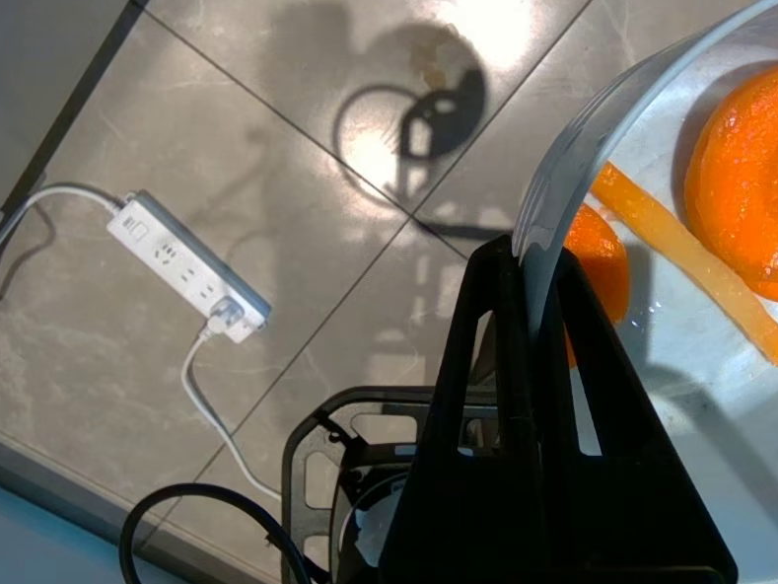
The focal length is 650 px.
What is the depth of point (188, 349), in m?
0.86
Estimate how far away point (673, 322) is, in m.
0.15
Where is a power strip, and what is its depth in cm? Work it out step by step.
Pixel: (144, 227)
Edge pixels: (122, 207), (258, 328)
Size in pixels = √((258 − 122)² + (328 − 207)²) = 182 px
Physical size ≈ 21.1 cm
Distance = focal length × physical size / size in pixels = 650 × 21.1 / 182 = 75.4 cm
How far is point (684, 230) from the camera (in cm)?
13.6
